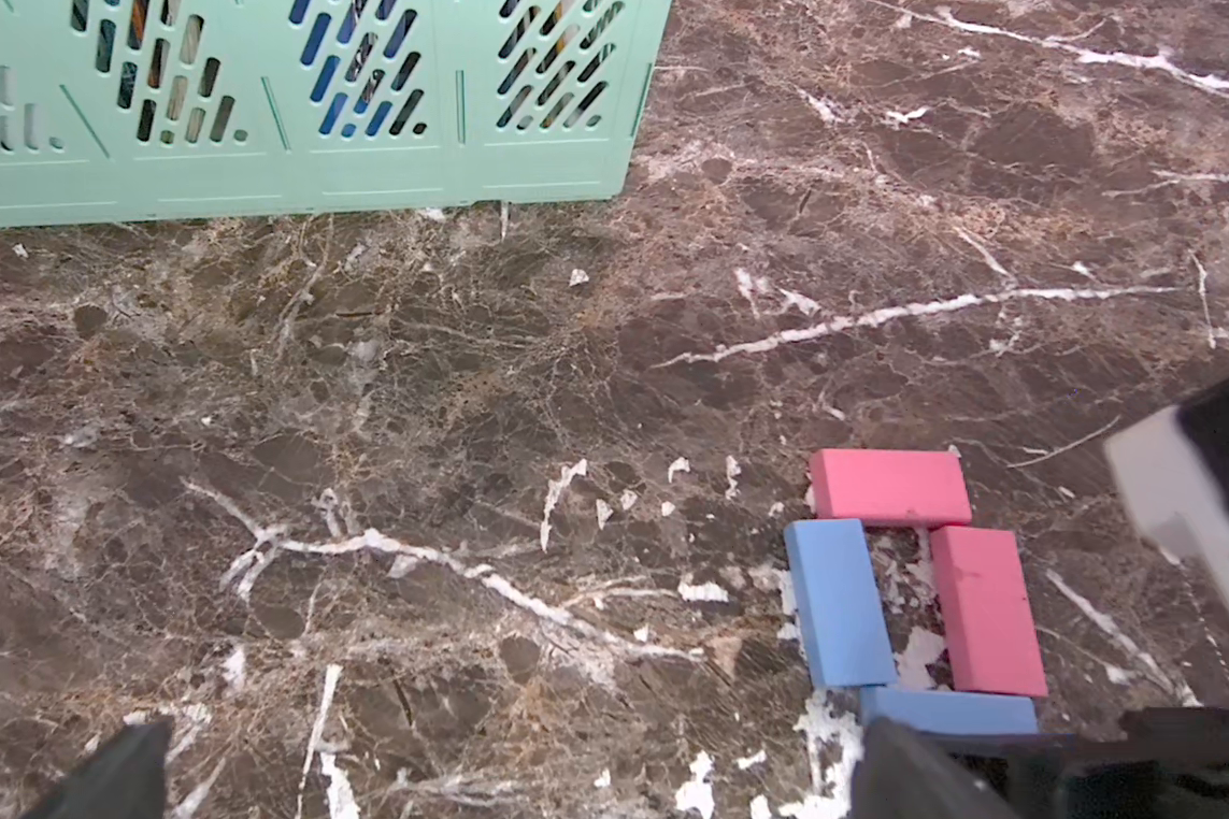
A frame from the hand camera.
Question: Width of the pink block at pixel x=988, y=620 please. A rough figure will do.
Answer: 34mm

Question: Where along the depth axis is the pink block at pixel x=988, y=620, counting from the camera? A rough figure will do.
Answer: 289mm

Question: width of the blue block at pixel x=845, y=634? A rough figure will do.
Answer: 34mm

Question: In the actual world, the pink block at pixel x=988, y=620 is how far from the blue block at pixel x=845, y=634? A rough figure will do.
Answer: 59mm

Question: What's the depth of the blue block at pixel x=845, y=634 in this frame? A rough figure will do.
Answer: 285mm

